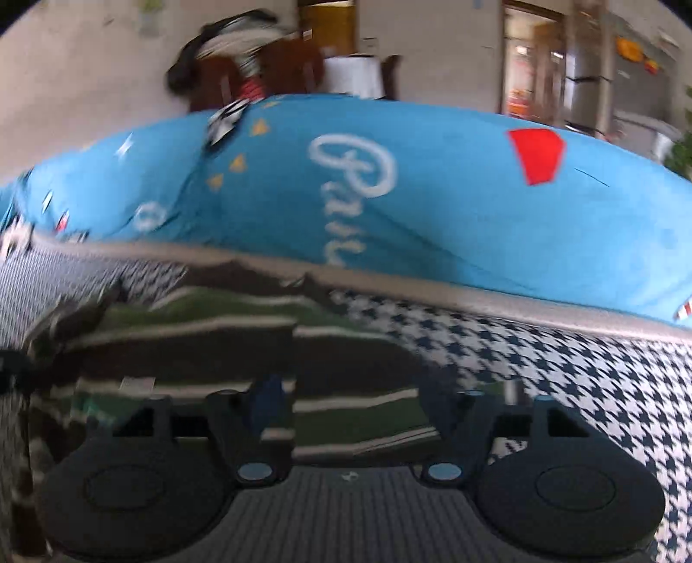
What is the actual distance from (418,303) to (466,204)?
10.0 centimetres

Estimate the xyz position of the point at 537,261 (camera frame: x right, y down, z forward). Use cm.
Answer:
(17.7, -3.7, 26.4)

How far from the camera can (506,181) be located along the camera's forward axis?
0.824ft

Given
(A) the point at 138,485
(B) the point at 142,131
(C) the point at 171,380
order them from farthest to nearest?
(B) the point at 142,131 > (C) the point at 171,380 > (A) the point at 138,485

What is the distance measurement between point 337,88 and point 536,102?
124.36 inches

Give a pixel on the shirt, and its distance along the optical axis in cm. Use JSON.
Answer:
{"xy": [207, 341], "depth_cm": 22.0}

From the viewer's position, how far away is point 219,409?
7.9 centimetres

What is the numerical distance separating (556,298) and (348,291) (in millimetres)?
205

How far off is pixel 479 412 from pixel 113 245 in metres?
0.522

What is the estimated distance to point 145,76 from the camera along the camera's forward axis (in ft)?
3.552

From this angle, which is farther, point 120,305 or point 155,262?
point 155,262

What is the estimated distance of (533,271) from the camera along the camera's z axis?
0.268 meters

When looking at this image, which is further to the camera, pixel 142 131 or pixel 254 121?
pixel 142 131

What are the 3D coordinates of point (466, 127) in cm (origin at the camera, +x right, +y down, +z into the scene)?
(10.7, -15.8, 24.9)

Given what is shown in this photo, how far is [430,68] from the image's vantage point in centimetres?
292.4

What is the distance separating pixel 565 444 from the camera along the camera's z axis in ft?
0.186

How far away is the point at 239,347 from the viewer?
217 millimetres

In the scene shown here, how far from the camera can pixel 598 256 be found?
242 mm
